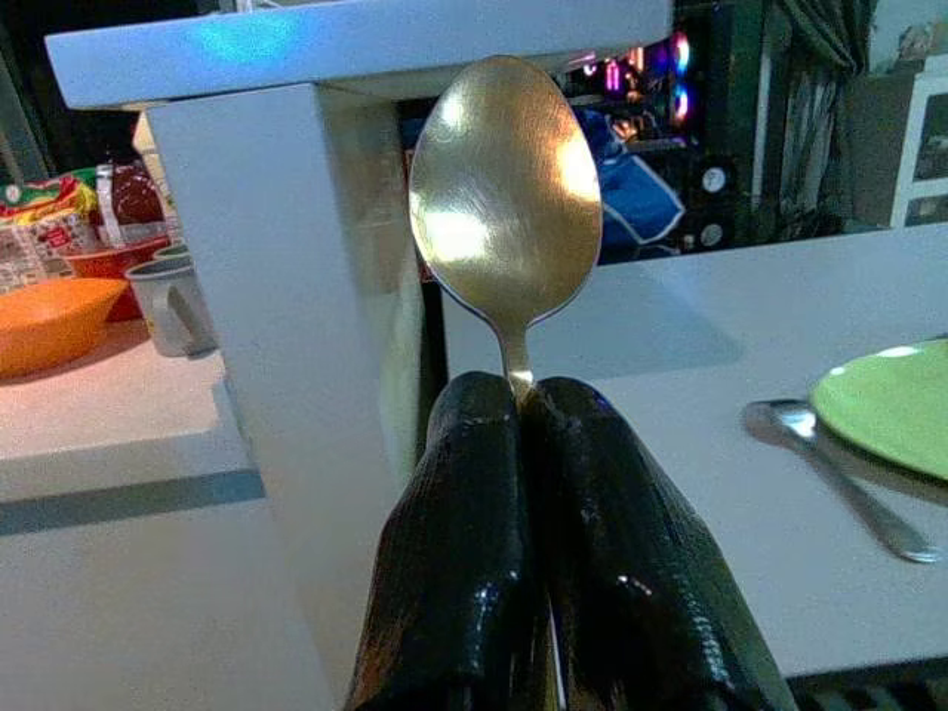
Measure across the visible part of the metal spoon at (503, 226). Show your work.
Physical size ≈ 4.0 cm
Edge pixels: (433, 276), (594, 163)
Apparent size = sqrt((594 - 433)^2 + (276 - 163)^2) = 197 px
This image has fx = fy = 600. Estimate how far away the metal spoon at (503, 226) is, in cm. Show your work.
Distance from the camera = focal length * physical size / apparent size = 600 * 4.0 / 197 = 12.2 cm
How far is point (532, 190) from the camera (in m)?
0.12
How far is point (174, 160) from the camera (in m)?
0.32
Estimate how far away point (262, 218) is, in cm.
32.9
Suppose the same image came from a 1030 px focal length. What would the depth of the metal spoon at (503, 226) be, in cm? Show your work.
Distance from the camera = focal length * physical size / apparent size = 1030 * 4.0 / 197 = 20.9 cm
